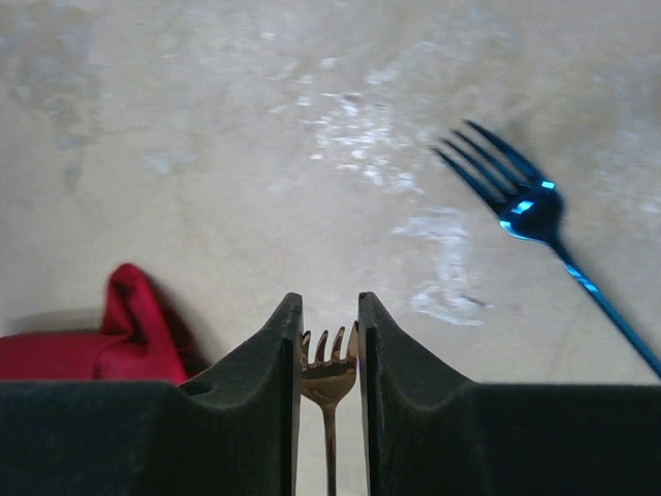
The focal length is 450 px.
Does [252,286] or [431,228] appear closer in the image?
[431,228]

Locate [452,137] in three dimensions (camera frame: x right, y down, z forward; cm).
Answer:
(4.8, -4.3, 17.5)

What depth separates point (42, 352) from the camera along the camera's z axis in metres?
0.35

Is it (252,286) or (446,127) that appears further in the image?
(252,286)

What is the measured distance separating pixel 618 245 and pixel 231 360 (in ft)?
0.49

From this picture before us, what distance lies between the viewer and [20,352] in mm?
366

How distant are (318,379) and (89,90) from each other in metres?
0.21

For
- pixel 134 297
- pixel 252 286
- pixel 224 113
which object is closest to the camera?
pixel 224 113

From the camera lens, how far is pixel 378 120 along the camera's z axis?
0.609 ft

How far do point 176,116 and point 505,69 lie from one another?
0.520 feet

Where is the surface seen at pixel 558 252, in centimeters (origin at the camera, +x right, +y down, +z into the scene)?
(8.9, 0.2, 17.3)

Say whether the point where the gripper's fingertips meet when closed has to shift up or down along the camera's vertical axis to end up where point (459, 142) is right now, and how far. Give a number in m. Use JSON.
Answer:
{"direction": "up", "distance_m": 0.059}

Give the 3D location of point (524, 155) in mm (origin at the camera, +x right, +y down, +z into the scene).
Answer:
(72, -34, 166)

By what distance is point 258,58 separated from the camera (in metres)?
0.20

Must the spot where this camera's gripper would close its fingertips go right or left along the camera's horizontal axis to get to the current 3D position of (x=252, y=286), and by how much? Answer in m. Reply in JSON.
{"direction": "left", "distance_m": 0.045}

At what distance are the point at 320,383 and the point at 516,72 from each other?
127 millimetres

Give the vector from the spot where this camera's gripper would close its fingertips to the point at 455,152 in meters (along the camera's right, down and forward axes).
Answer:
(0.049, -0.055, 0.027)

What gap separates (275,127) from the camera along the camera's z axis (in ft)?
0.68

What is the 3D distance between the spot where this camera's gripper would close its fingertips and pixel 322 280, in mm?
83

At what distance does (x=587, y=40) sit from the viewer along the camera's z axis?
0.474 ft

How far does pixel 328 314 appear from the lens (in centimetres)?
24.0

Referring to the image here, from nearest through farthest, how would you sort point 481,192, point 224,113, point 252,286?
point 481,192
point 224,113
point 252,286

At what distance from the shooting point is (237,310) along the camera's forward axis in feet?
0.89

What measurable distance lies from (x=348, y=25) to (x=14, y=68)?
0.713ft

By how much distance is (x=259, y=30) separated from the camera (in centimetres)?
19.2

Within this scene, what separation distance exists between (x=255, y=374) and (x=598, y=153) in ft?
0.47

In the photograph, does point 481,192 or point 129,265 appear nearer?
point 481,192
